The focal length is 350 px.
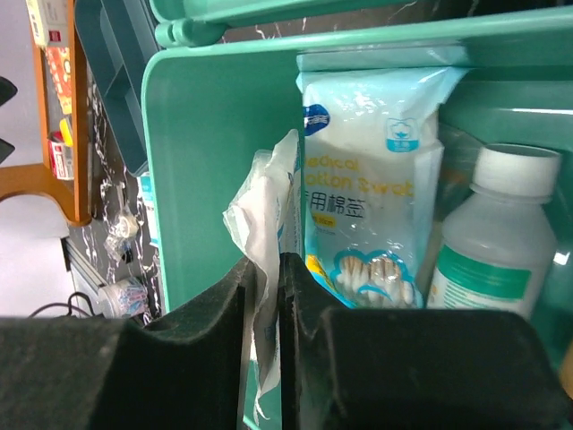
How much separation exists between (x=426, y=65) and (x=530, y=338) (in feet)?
0.413

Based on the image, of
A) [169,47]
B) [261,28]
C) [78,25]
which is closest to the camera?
[169,47]

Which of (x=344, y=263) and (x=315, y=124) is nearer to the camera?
(x=315, y=124)

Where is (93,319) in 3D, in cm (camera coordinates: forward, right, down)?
(3.3, -1.8, 1.0)

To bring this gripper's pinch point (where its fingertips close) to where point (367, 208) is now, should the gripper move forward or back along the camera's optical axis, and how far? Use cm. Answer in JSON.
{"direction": "forward", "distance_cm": 3.4}

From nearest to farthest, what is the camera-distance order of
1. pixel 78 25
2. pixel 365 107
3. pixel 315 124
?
pixel 365 107 < pixel 315 124 < pixel 78 25

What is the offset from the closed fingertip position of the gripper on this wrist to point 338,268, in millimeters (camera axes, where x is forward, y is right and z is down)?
(58, 38, 13)

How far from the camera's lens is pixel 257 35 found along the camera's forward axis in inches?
10.33

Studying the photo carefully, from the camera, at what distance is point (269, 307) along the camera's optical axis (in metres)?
0.126

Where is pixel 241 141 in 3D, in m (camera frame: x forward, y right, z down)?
(0.194, -0.025, -0.042)

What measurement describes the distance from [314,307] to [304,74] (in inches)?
5.26

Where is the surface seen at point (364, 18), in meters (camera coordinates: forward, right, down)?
(0.203, 0.045, -0.116)

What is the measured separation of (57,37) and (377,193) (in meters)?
0.469

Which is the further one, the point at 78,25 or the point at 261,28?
the point at 78,25

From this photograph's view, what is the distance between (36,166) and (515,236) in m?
0.801

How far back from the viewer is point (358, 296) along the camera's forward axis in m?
0.205

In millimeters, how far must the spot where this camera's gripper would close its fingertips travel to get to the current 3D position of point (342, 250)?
63

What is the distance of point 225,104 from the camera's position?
0.176 metres

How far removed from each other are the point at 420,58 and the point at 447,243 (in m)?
0.082

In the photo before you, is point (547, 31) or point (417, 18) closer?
point (547, 31)

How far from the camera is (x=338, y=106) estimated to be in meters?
0.167

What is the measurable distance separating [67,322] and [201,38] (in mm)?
111

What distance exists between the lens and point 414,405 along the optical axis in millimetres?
29

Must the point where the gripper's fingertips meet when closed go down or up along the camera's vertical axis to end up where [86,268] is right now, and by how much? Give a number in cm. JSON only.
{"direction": "down", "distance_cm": 9.4}

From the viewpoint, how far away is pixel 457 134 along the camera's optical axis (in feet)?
0.586

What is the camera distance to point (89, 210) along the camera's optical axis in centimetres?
62.9

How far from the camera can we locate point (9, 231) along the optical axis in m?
0.748
